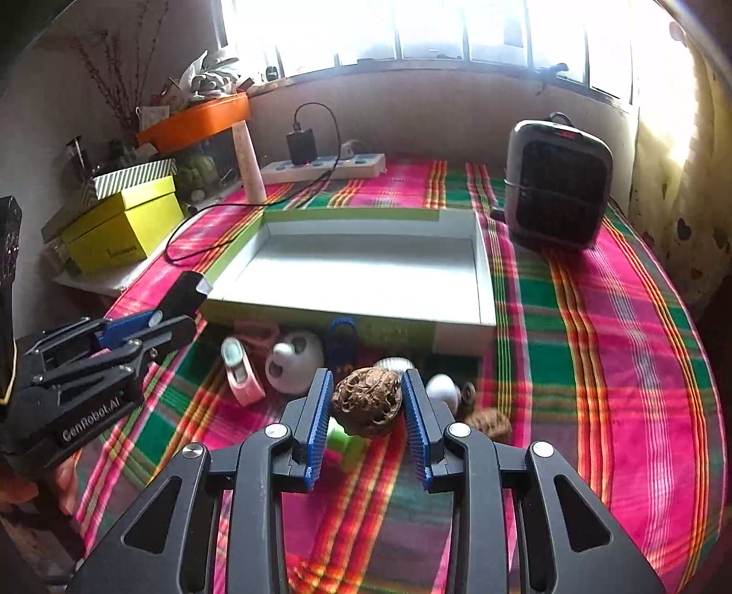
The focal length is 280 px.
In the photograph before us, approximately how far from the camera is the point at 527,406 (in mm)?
149

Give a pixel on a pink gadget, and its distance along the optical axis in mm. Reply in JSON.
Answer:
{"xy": [240, 370], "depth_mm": 174}

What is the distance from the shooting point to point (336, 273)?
260 millimetres

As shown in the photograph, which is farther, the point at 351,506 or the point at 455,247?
the point at 455,247

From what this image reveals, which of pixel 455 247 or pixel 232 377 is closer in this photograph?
pixel 232 377

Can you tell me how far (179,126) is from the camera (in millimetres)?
396

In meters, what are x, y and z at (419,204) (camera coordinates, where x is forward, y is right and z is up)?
(0.347, 0.072, 0.134)

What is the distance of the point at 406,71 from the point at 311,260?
0.472 metres

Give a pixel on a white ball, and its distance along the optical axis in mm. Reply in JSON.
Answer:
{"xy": [441, 389], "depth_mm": 145}

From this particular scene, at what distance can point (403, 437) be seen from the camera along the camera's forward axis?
0.150 metres

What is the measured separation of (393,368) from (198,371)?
16.0 centimetres

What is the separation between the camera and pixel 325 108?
508 millimetres

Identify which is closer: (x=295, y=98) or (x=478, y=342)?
(x=478, y=342)

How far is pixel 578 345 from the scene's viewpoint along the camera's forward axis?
170mm

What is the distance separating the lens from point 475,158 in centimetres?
50.0

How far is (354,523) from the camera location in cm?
11.6

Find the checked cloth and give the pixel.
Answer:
(617, 365)

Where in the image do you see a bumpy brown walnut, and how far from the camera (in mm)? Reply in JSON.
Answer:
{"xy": [367, 402], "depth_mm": 101}

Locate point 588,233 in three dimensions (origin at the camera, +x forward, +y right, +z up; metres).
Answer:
(0.218, 0.234, 0.076)

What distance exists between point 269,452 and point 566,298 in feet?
0.831

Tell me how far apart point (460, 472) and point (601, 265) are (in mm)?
309
